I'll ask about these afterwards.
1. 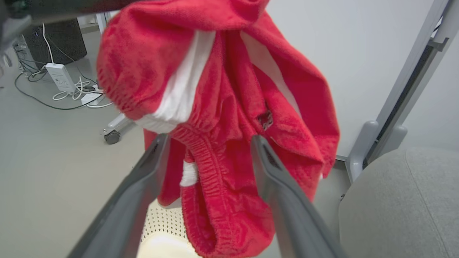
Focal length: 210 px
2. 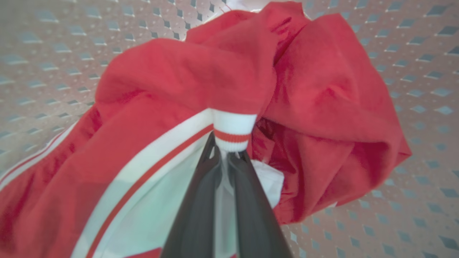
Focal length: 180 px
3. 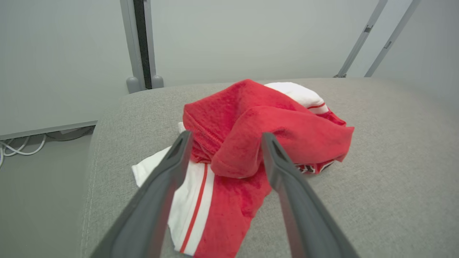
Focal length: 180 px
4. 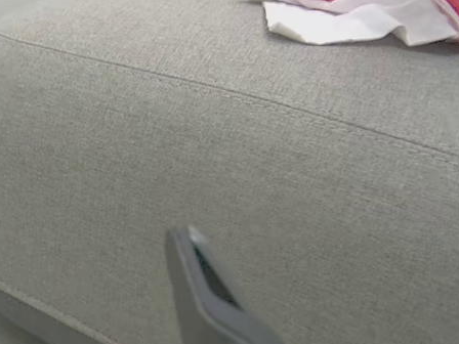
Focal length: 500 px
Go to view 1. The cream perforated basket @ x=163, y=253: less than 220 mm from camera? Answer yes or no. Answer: No
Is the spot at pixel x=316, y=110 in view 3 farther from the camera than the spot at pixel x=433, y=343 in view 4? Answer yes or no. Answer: No
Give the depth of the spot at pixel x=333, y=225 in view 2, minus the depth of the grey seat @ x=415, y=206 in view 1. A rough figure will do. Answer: -173 mm
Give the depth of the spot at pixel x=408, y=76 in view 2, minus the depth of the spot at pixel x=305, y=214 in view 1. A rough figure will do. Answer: 37 mm
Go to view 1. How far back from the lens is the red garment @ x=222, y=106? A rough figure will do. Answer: 114 mm
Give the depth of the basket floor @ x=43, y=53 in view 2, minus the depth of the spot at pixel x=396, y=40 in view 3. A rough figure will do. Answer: -694 mm
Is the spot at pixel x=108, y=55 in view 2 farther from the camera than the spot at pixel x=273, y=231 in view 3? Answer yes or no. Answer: No
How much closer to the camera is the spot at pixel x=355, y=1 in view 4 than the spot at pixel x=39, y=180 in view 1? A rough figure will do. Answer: 280 mm
